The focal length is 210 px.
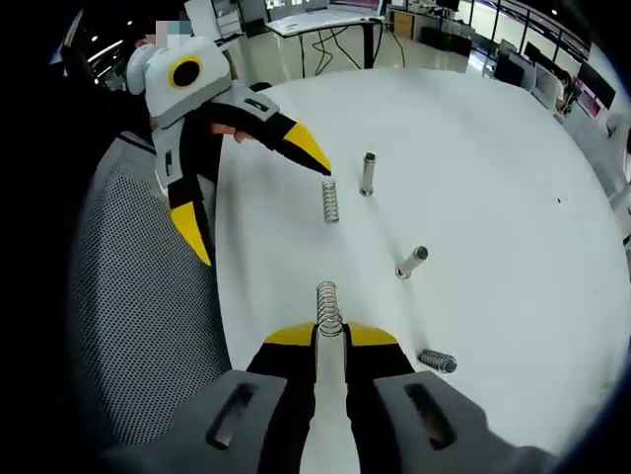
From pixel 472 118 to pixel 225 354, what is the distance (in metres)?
0.59

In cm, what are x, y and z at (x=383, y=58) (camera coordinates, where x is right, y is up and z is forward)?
(64.4, 187.7, 160.1)

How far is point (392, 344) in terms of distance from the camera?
0.260 ft

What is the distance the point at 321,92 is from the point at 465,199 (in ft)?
1.15

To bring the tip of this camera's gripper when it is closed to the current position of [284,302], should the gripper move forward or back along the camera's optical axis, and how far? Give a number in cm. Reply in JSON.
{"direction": "forward", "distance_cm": 7.5}

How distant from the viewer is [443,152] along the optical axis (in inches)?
10.50

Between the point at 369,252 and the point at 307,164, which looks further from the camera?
the point at 369,252

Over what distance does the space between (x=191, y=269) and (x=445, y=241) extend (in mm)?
299

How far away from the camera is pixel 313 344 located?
83mm

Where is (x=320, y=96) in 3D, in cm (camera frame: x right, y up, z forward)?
(-0.5, 28.0, 36.3)

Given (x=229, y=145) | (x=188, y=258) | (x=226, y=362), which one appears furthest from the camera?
(x=229, y=145)

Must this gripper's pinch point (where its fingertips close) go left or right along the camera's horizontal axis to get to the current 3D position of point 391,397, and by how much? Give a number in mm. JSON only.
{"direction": "right", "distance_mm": 16}

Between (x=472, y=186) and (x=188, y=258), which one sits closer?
(x=188, y=258)

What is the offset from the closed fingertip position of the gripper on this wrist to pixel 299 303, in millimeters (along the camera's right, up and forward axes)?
(-28, -9, 73)

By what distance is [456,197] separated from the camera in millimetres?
231

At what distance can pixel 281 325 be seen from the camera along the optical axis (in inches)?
7.50

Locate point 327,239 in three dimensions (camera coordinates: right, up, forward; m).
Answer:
(0.005, -0.007, 0.226)

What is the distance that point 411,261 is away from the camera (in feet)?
0.53

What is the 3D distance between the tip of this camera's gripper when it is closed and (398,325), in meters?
0.09

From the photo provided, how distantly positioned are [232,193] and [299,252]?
0.14 meters

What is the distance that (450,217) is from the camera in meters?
0.22

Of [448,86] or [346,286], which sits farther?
[448,86]

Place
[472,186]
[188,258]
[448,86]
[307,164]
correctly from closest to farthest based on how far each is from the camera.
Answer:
[307,164] < [188,258] < [472,186] < [448,86]

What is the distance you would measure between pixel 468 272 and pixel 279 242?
218 millimetres

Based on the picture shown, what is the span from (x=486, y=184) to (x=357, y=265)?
0.774ft

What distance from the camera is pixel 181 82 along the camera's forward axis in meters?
0.10

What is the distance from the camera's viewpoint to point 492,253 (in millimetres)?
193
